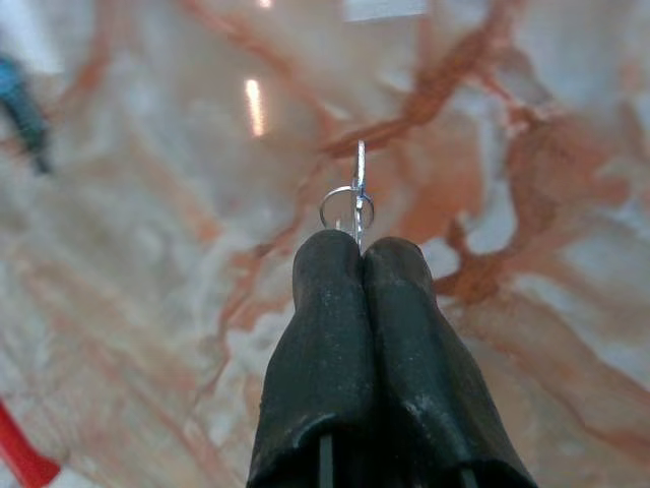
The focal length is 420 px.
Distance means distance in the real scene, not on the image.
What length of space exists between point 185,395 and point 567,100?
0.38 metres

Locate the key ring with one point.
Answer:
(346, 209)

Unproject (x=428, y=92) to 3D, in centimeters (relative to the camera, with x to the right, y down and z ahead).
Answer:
(4.1, -6.2, 16.7)

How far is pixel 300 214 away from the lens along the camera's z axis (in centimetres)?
22.5

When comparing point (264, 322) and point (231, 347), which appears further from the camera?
point (231, 347)

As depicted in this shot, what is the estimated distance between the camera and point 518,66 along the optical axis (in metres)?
0.15

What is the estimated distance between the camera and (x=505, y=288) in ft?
0.63

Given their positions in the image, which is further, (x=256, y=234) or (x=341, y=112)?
(x=256, y=234)

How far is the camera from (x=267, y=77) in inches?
7.70

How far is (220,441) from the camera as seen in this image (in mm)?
396

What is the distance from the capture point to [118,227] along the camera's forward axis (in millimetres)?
305

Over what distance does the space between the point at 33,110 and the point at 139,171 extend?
95mm

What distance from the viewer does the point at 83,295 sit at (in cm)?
37.9

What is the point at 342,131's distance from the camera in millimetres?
192

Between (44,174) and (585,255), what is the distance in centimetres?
36.3

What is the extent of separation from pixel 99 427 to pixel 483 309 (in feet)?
1.77

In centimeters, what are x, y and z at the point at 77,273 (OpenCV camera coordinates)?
(-22.4, 2.7, 36.6)

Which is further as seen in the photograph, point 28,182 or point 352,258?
point 28,182
